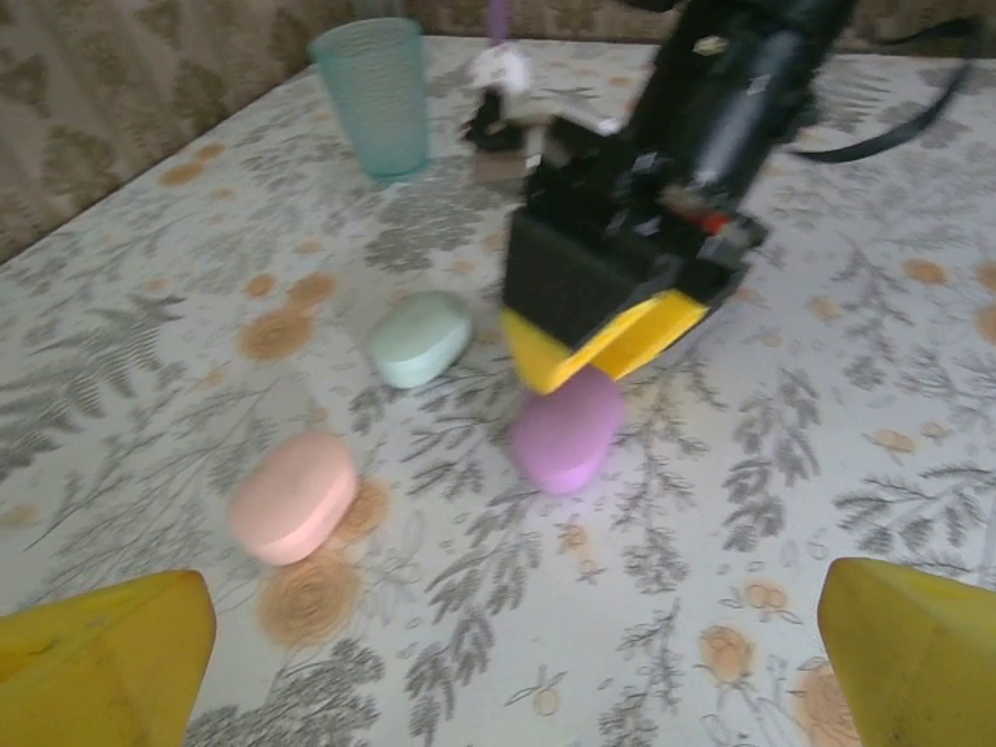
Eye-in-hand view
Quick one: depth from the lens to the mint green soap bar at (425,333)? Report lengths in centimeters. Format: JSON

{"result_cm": 31.0}

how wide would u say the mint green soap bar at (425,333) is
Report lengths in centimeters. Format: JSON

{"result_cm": 5.6}

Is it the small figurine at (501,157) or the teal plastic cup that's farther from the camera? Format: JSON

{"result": "teal plastic cup"}

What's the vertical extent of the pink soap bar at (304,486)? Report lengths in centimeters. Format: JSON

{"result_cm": 2.7}

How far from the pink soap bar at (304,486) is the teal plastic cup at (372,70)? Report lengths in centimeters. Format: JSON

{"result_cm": 29.3}

